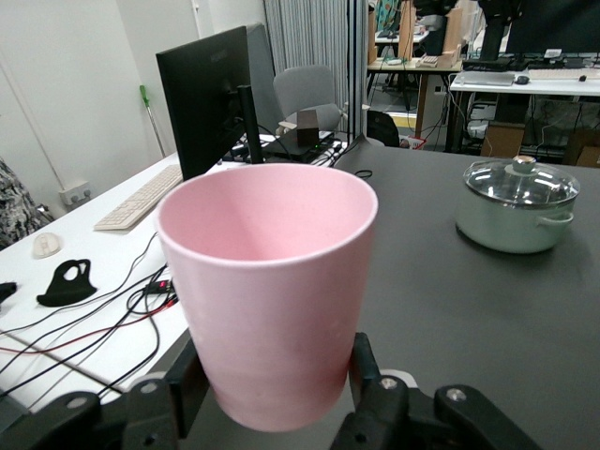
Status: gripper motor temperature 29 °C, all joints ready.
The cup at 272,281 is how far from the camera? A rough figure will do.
Roughly 87 mm.
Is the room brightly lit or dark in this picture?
The room is brightly lit.
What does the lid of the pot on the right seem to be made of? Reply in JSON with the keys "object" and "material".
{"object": "pot lid", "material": "glass"}
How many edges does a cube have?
12 edges
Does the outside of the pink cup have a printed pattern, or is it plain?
Plain, with no printed pattern
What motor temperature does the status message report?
29 °C
